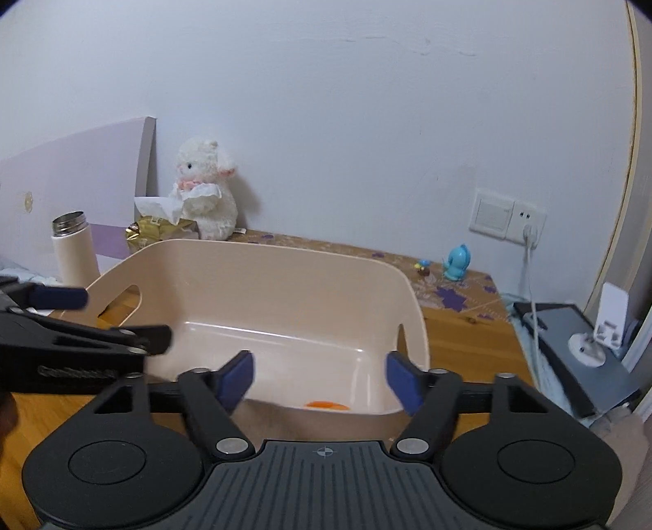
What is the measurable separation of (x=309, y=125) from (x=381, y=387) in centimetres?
52.3

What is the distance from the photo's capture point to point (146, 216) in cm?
55.4

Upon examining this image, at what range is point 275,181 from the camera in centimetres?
66.1

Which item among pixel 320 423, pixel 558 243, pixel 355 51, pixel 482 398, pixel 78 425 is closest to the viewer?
pixel 78 425

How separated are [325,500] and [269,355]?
0.315m

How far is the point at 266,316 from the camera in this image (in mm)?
367

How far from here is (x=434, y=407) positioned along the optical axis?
71 mm

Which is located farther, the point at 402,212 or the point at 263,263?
the point at 402,212

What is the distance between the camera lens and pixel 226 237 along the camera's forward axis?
2.108 ft

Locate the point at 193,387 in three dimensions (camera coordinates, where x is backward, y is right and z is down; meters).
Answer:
(-0.080, -0.040, 0.036)

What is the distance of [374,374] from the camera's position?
0.320m

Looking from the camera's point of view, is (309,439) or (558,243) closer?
(309,439)

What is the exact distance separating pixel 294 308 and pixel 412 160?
0.402m

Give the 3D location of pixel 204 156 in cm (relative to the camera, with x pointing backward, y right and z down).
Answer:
(-57.1, -24.8, -22.7)

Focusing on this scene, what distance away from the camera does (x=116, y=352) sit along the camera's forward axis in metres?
0.097

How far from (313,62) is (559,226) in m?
0.636

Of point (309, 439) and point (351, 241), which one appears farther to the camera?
point (351, 241)

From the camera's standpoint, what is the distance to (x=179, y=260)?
34.6 centimetres

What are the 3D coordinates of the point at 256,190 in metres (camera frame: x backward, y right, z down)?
(-0.680, -0.158, -0.172)

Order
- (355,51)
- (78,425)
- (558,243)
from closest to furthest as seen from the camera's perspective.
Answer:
(78,425) < (355,51) < (558,243)

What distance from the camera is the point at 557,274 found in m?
0.580

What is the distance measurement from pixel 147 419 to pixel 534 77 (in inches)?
28.97

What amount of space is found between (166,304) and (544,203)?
72.3cm
